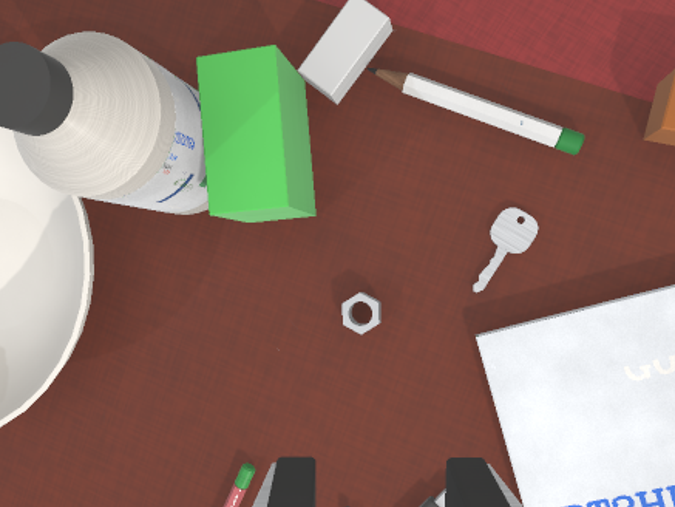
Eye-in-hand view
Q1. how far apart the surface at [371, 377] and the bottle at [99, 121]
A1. The bottle at [99, 121] lies at a distance from the surface at [371, 377] of about 18.7 cm.

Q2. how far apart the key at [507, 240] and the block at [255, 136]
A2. The block at [255, 136] lies at a distance from the key at [507, 240] of about 13.7 cm.

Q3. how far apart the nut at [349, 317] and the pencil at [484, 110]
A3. The pencil at [484, 110] lies at a distance from the nut at [349, 317] of about 12.7 cm.

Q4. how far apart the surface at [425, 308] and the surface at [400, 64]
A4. The surface at [400, 64] lies at a distance from the surface at [425, 308] of about 13.1 cm.

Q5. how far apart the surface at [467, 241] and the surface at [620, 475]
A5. The surface at [620, 475] lies at a distance from the surface at [467, 241] of about 13.7 cm.

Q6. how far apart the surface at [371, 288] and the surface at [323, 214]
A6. The surface at [323, 214] lies at a distance from the surface at [371, 288] of about 4.8 cm.

